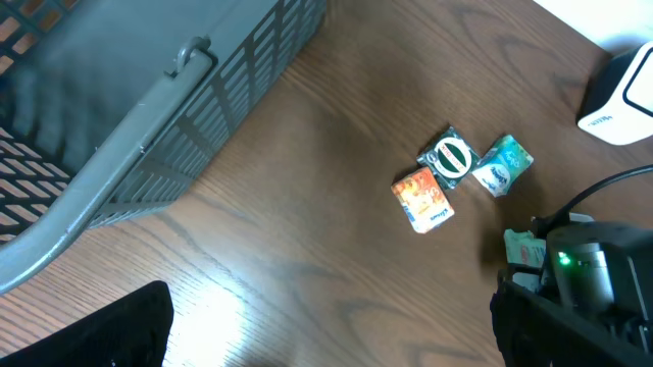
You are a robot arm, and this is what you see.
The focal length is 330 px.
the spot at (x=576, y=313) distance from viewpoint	0.254 m
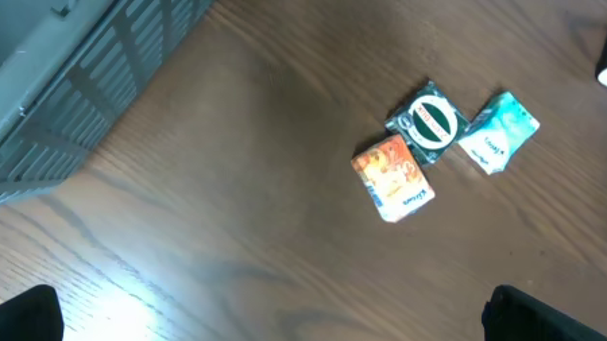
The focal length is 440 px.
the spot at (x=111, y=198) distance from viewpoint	0.404 m
